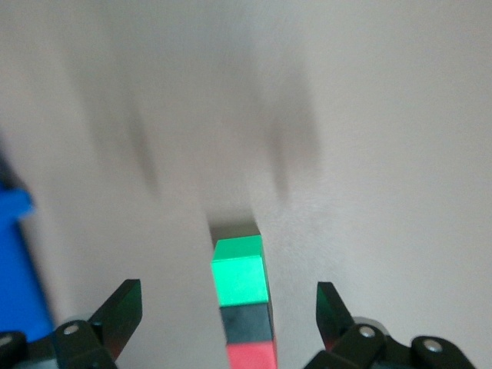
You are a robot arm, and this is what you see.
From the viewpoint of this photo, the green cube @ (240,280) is 7 inches away.
